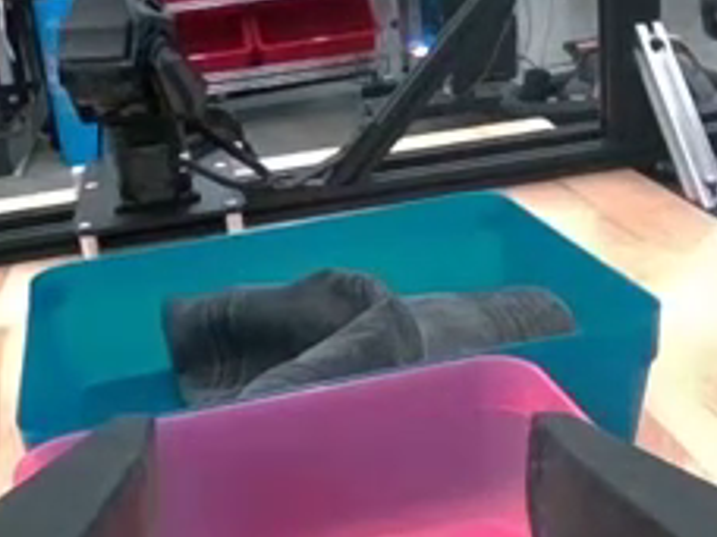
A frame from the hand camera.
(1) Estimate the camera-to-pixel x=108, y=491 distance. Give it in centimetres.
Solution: Roughly 8.3cm.
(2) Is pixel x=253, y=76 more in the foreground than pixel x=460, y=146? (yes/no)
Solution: No.
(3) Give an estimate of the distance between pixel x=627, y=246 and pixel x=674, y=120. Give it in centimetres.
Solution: Roughly 13.6cm.
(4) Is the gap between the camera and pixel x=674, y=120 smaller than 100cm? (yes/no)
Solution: Yes.
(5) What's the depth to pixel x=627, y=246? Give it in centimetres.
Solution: Roughly 66.9cm.
